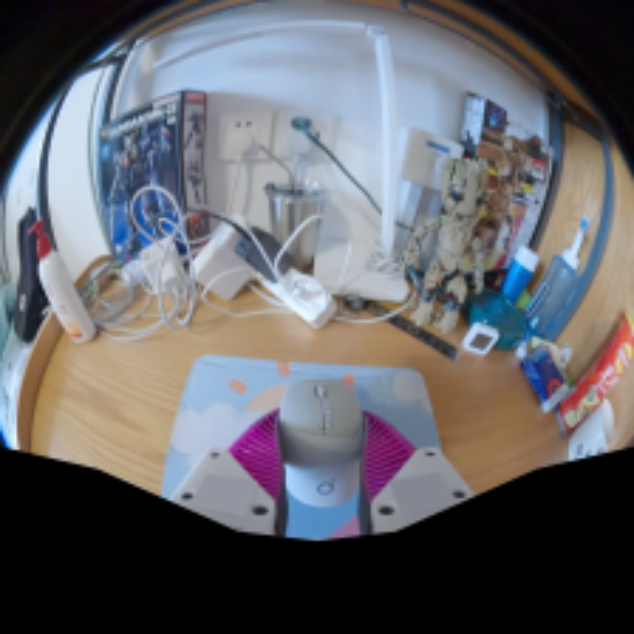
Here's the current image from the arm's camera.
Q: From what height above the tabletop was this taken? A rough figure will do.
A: About 9 inches.
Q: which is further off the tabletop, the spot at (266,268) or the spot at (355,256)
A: The spot at (266,268).
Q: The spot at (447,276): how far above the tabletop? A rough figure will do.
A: About 3 inches.
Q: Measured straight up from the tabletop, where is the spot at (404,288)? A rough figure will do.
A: About 1 inch.
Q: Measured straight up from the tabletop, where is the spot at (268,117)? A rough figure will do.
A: About 9 inches.
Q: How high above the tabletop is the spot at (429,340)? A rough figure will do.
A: About 0 inches.
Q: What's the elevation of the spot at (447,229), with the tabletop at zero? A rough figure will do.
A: About 5 inches.
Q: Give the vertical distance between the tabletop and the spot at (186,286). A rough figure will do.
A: About 1 inch.
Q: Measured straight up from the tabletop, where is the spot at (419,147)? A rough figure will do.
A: About 9 inches.
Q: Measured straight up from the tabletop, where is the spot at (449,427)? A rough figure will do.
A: About 0 inches.
